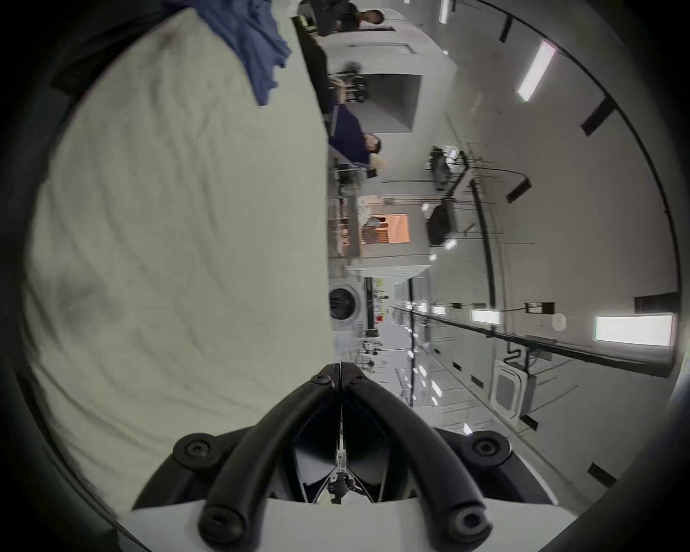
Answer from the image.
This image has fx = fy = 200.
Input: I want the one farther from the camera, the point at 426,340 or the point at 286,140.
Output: The point at 426,340.
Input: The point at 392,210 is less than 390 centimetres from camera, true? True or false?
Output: false
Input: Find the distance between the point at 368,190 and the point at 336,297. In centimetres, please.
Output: Looks like 558 centimetres.
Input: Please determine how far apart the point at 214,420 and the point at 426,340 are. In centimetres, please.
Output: Roughly 930 centimetres.
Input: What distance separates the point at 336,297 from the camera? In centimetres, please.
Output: Maybe 230 centimetres.
